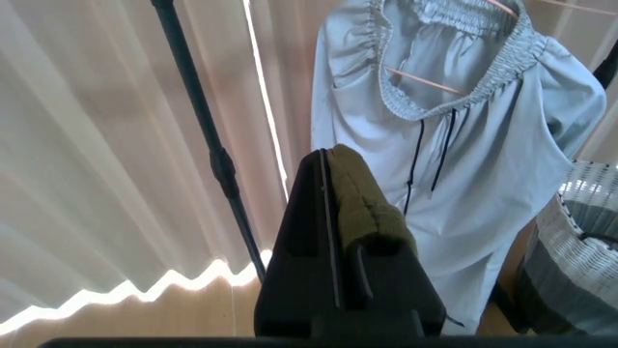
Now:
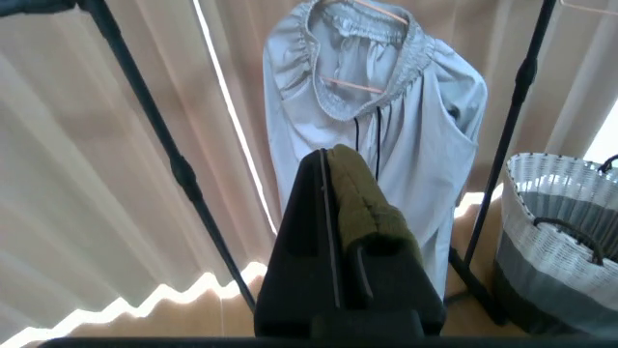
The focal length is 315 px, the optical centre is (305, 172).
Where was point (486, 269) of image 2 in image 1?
[507, 275]
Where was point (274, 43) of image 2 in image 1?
[334, 24]
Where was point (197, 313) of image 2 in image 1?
[207, 300]
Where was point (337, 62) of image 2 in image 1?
[407, 52]
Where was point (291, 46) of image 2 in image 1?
[355, 29]
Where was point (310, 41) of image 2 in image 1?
[381, 24]
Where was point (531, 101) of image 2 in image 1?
hidden
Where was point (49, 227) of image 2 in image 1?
[60, 208]
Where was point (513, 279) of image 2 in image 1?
[540, 291]
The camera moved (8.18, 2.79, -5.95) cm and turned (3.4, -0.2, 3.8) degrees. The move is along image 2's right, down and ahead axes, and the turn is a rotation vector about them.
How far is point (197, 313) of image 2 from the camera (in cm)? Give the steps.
In image 1: (207, 300)
Lens distortion: small
Corrected for the turn = (207, 300) rotated by (-3.4, 0.2, -3.8) degrees = (215, 329)
Disparity in x = 215 - 197 = 18 px
Pixels from centre = 215 - 305 = -90 px
Depth = (focal length * move right - pixels from centre * move ahead) / disparity = (315 * 8.18 - (-90) * (-5.95)) / 18 = (2576.7 - 535.5) / 18 = 2041.2 / 18 = 113.4 cm
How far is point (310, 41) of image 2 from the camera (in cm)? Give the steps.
In image 1: (381, 24)
Lens distortion: small
Corrected for the turn = (381, 24) rotated by (-3.4, 0.2, -3.8) degrees = (371, 42)
Disparity in x = 371 - 310 = 61 px
Pixels from centre = 371 - 305 = 66 px
Depth = (focal length * move right - pixels from centre * move ahead) / disparity = (315 * 8.18 - 66 * (-5.95)) / 61 = (2576.7 - (-392.7)) / 61 = 2969.4 / 61 = 48.7 cm
